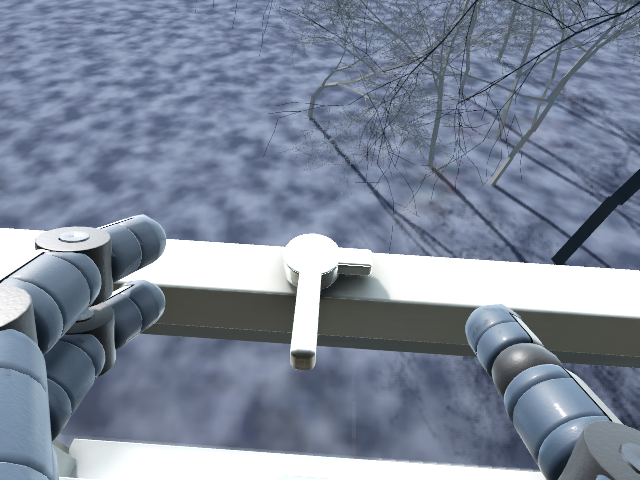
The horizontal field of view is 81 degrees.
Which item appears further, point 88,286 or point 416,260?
point 416,260

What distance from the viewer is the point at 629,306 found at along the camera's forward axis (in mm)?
182

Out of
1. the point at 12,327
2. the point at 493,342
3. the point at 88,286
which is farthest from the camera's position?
the point at 493,342

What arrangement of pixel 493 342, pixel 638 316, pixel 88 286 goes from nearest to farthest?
pixel 88 286
pixel 493 342
pixel 638 316

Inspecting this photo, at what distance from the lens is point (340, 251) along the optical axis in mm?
182

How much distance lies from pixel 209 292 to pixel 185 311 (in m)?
0.02

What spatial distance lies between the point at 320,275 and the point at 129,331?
0.08 metres

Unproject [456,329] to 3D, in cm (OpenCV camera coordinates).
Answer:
(7.0, 4.6, 19.3)

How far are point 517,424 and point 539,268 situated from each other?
12.9cm

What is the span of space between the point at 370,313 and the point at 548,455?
0.361 ft

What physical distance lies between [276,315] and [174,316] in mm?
55

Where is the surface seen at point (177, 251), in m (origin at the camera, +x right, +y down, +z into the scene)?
(-0.074, 0.006, 0.196)

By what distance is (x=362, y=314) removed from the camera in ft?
0.62

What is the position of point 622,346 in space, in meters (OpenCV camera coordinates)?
(0.157, 0.055, 0.196)

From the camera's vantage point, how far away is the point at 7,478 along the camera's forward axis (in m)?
0.04

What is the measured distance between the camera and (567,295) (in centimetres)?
18.5

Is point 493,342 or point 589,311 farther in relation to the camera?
point 589,311

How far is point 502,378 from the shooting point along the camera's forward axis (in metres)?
0.10

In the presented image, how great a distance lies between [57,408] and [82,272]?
2.9cm

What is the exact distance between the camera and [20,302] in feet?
0.22

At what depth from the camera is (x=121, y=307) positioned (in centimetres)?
11.1

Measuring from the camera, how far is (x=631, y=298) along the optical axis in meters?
0.19

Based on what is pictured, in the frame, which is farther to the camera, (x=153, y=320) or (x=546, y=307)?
(x=546, y=307)
